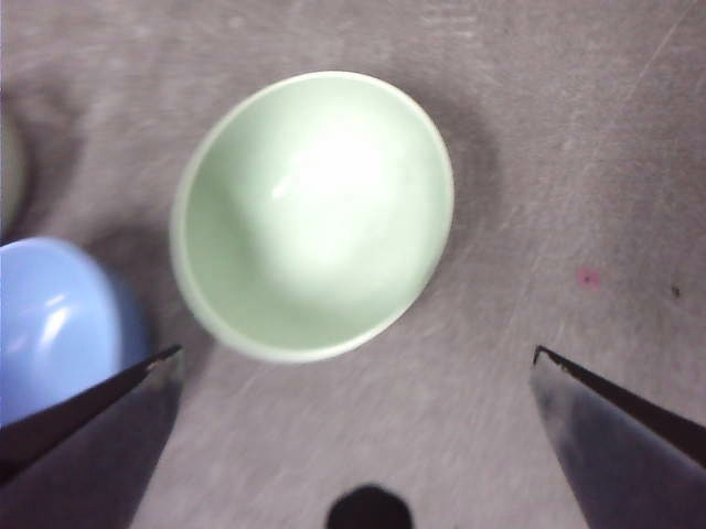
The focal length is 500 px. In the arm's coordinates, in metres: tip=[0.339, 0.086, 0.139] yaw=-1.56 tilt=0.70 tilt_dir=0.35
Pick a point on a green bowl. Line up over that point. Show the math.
Green bowl: at (312, 212)
Spot straight below the gripper: (427, 383)
Gap right in the image ≈ -0.063 m
Gap up in the image ≈ 0.096 m
Image right, in the arm's axes = (cos(yaw), sin(yaw)) = (cos(-1.56), sin(-1.56)) = (0.011, -1.000)
Image up, in the arm's axes = (-sin(yaw), cos(yaw)) = (1.000, 0.011)
Move = gap right × image right + gap up × image up = -0.063 × (0.011, -1.000) + 0.096 × (1.000, 0.011) = (0.095, 0.064) m
Goal = tip + move = (0.339, 0.086) + (0.095, 0.064) = (0.434, 0.150) m
Distance to move = √(0.095² + 0.064²) = 0.115 m
Lined up to begin with (within 0.02 m)? 0.115 ≥ 0.02, so no
